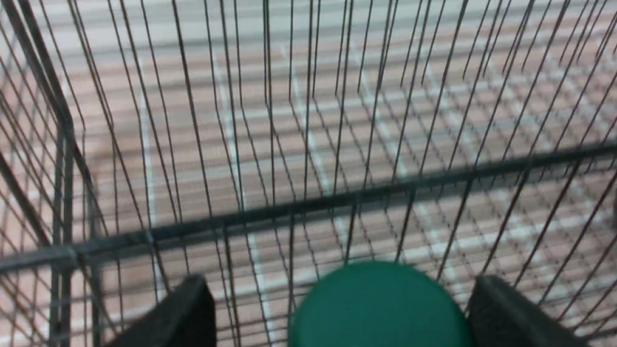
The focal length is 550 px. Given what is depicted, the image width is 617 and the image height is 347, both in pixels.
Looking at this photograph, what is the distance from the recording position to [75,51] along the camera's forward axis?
1.256 feet

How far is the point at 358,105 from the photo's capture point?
0.384 m

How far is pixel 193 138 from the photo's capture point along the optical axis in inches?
13.94

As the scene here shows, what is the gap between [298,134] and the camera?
0.358 meters

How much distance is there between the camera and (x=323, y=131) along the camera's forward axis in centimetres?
36.3

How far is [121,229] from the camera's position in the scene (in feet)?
0.968

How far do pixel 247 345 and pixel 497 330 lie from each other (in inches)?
6.89

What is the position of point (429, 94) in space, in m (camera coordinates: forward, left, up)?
(0.399, -0.088, 0.058)

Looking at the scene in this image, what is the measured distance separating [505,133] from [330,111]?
0.121 metres

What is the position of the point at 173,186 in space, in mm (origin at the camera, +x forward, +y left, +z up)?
(322, 78, -8)

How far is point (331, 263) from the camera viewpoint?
0.285 m

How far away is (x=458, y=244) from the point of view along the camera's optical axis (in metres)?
0.299

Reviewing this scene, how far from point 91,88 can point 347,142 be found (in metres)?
0.172

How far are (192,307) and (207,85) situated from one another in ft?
1.014

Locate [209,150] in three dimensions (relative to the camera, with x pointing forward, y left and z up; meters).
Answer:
(0.346, 0.062, 0.015)

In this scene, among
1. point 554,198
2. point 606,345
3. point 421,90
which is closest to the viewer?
point 606,345

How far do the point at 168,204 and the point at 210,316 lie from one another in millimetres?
209

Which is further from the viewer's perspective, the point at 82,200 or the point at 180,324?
the point at 82,200

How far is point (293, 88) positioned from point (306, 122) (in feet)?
0.125

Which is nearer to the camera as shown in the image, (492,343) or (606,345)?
(492,343)

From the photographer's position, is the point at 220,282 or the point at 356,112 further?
the point at 356,112

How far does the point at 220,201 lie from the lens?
1.040 ft

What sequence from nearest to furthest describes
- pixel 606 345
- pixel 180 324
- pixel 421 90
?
pixel 180 324 < pixel 606 345 < pixel 421 90
